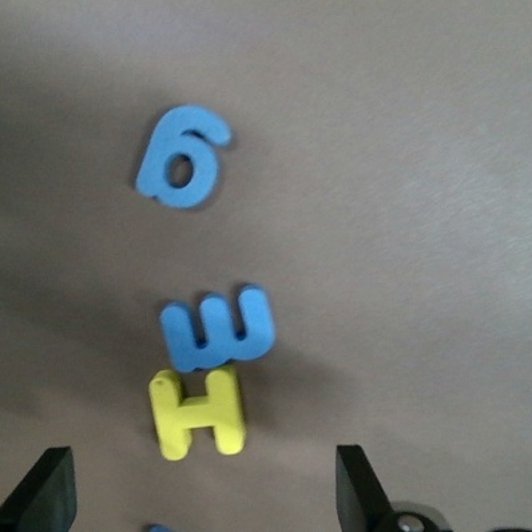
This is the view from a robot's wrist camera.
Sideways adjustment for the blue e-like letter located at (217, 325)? Right: 0.3 centimetres.
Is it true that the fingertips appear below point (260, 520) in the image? No.
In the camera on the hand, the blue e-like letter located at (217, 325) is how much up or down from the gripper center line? Up: 3.9 centimetres.
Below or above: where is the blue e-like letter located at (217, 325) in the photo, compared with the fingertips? Above.
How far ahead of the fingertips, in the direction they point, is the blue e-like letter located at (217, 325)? 1.8 centimetres.
